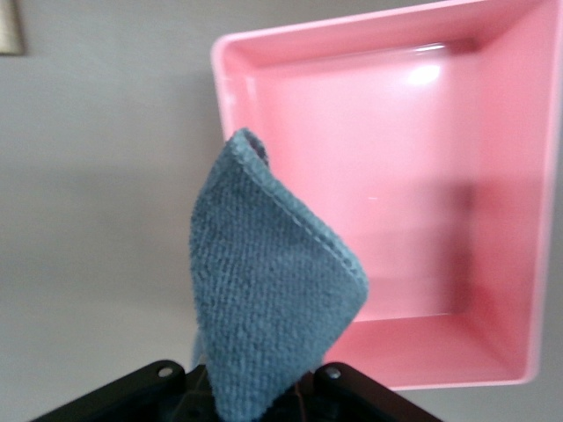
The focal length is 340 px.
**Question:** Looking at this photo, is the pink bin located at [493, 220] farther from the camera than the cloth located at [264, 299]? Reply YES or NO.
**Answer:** YES

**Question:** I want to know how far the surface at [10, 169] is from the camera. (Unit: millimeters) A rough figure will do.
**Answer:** 383 millimeters

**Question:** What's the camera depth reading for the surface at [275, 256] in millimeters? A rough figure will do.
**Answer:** 95 millimeters

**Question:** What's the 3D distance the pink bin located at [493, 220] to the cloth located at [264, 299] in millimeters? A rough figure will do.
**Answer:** 321 millimeters

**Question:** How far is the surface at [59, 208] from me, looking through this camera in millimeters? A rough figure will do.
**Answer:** 392 millimeters

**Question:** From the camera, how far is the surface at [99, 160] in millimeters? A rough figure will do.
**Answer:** 374 millimeters

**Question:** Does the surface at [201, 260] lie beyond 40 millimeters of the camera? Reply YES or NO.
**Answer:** YES

